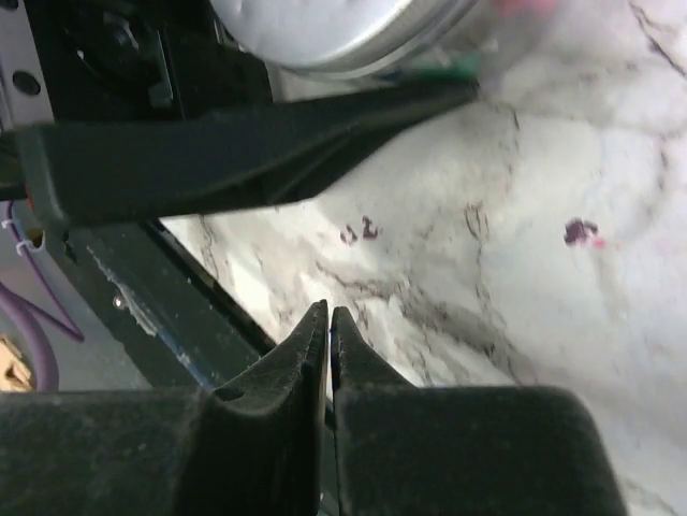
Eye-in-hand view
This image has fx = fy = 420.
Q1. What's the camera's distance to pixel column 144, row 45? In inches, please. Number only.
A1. 5.2

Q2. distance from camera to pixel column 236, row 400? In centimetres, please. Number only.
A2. 6.9

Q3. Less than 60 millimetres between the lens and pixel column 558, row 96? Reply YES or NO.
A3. NO.

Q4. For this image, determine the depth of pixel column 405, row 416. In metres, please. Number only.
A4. 0.033

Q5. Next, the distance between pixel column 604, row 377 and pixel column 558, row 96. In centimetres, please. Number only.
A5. 9.2

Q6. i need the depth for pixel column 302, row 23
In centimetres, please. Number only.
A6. 8.8

